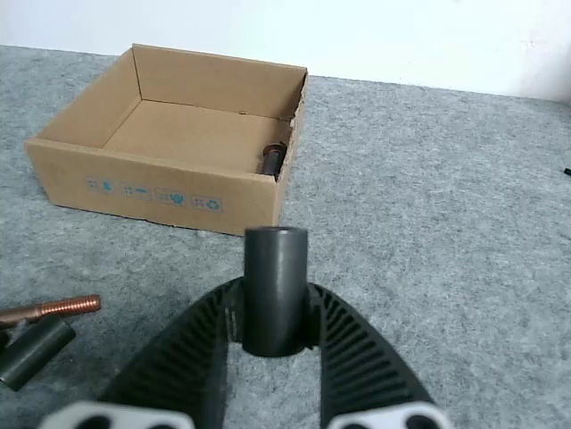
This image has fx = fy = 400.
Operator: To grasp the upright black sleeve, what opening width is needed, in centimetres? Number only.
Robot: 2.0
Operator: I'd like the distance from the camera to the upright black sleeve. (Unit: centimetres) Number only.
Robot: 11.7
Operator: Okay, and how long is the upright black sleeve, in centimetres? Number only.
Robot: 3.7
